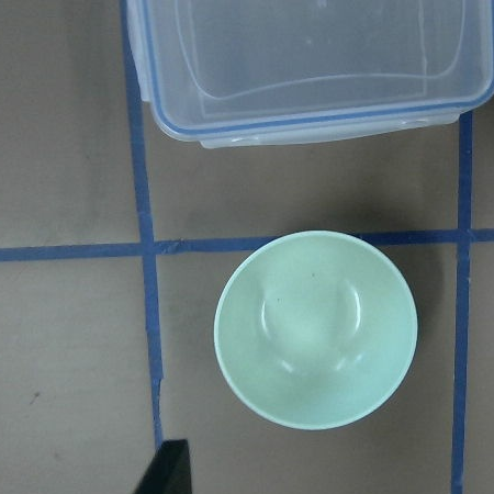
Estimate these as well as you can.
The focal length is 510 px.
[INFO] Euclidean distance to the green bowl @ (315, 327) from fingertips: 232 mm
